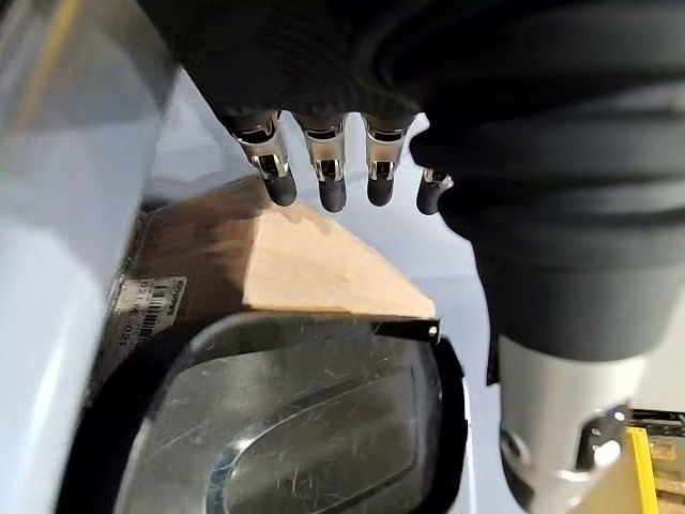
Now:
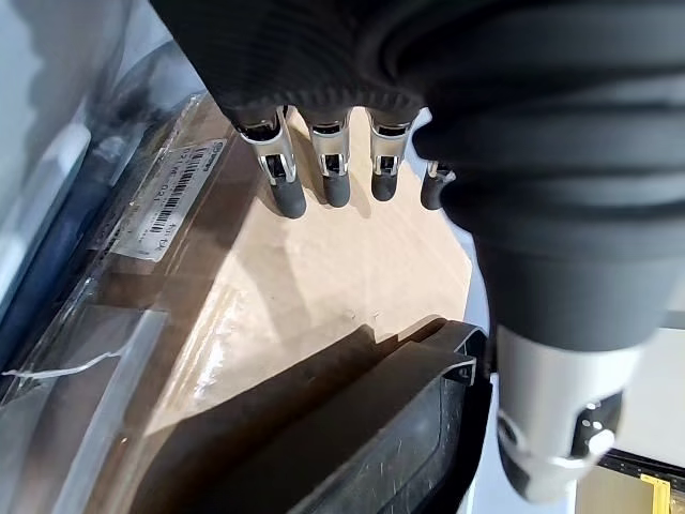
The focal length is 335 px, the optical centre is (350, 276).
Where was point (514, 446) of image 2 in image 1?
on the gripper
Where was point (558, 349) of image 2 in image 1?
on the gripper
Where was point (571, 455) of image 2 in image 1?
on the gripper
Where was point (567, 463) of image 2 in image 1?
on the gripper
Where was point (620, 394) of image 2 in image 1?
on the gripper
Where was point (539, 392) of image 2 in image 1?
on the gripper
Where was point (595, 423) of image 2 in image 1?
on the gripper
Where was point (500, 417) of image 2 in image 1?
on the gripper
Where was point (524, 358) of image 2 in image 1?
on the gripper
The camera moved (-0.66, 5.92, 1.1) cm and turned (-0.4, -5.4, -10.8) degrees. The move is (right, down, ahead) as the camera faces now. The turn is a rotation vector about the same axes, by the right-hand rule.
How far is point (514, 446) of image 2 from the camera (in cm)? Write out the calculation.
Match in image 1: it moves with the camera, so can't triangulate
Depth ≈ 7.5 cm
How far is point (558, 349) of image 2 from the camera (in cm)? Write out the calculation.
Match in image 1: it moves with the camera, so can't triangulate
Depth ≈ 6.0 cm
